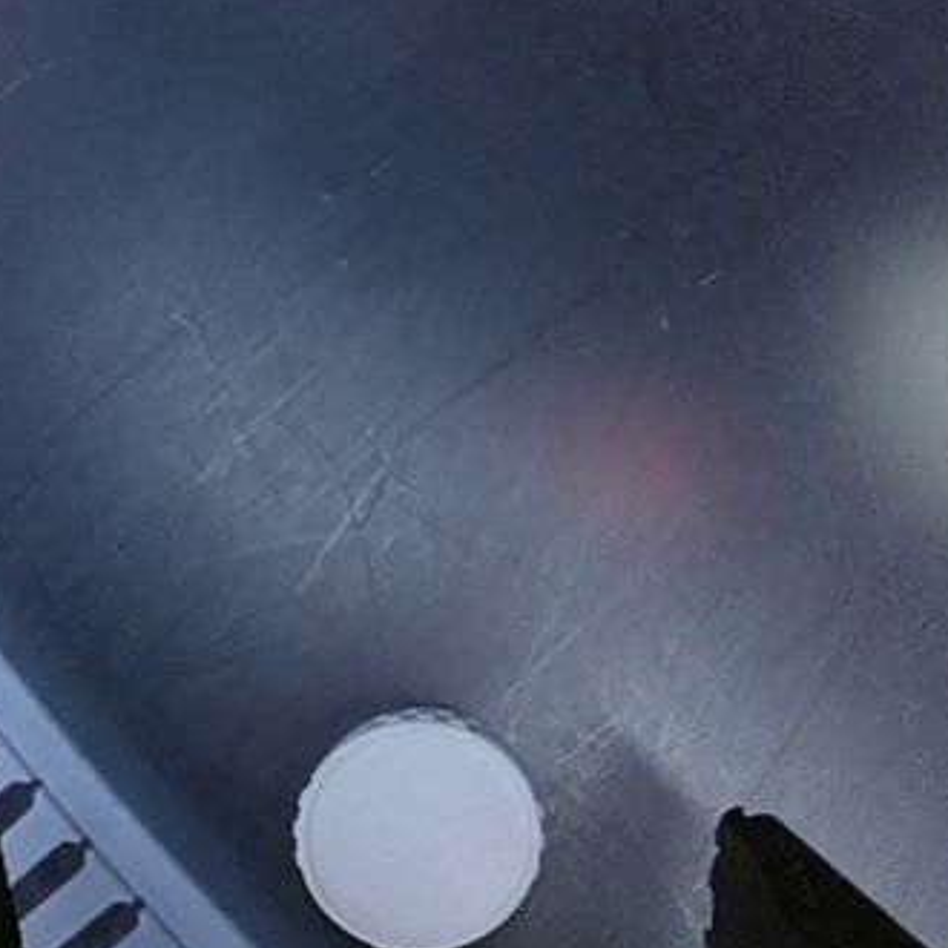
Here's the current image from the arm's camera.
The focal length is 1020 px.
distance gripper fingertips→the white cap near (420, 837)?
1.8cm
